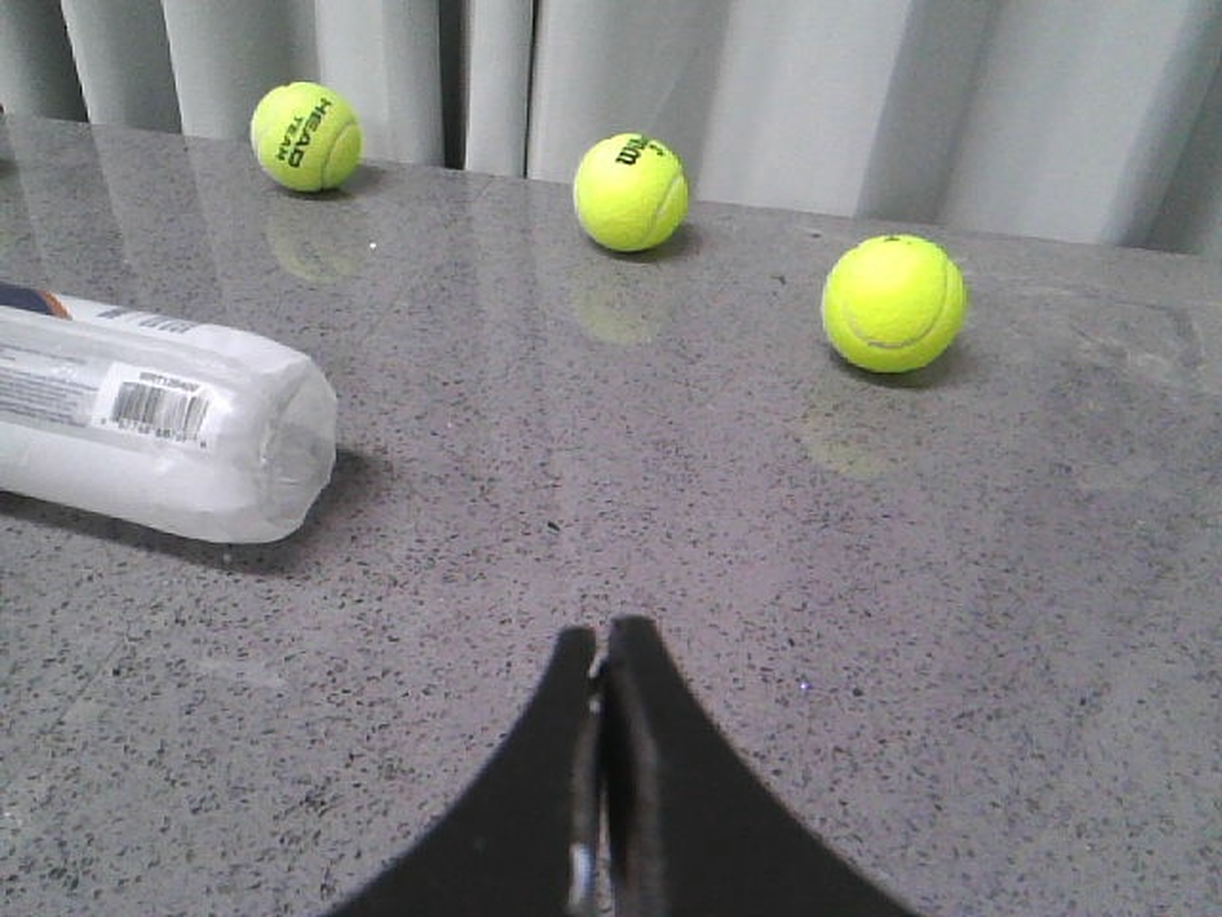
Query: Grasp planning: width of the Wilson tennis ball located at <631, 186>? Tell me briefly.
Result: Around 66 millimeters, I'd say.
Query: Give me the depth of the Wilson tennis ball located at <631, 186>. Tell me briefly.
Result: Roughly 536 millimeters.
